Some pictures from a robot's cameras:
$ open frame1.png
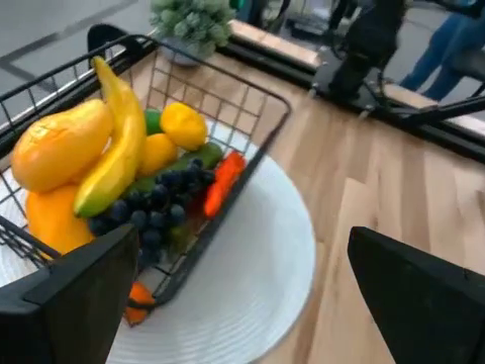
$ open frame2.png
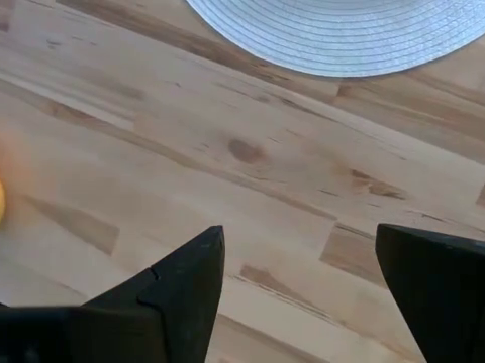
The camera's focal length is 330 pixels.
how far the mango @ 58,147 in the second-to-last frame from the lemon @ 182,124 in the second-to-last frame That's roughly 0.145m.
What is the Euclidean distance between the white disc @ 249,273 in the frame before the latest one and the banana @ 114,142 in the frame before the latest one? Straight line: 0.202m.
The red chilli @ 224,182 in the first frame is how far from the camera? Approximately 0.363m.
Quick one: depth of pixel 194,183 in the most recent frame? Estimated at 0.314m.
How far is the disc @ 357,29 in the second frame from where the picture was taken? It's 0.268m away.
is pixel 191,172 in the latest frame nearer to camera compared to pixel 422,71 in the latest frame No.
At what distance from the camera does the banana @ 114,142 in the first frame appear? Somewhere near 0.337m.
